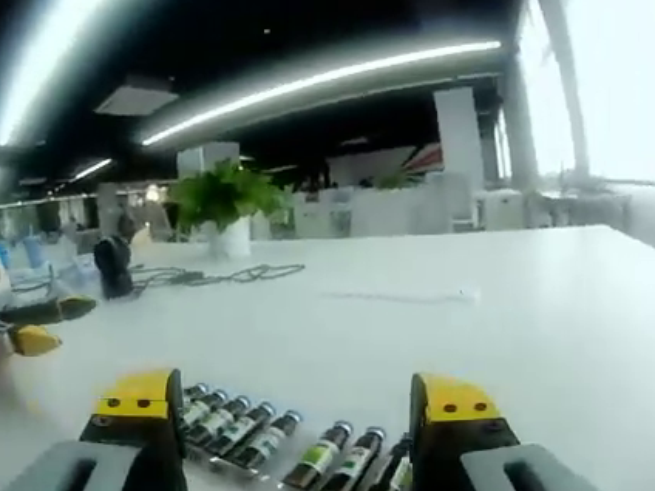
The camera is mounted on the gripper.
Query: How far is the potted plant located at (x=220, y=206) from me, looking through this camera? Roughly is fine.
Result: It's 37 in away.
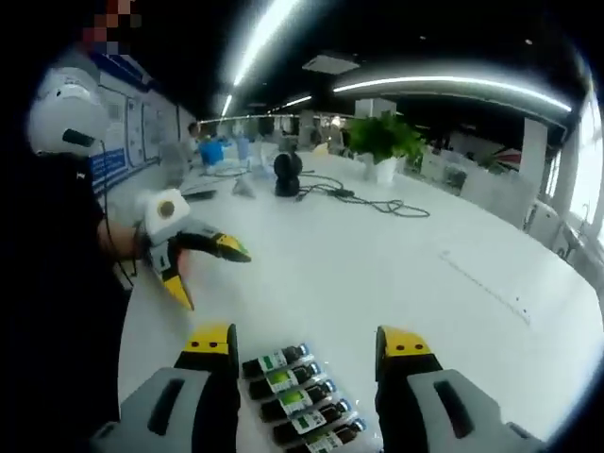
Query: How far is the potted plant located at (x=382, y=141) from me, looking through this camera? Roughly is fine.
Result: It's 27 in away.
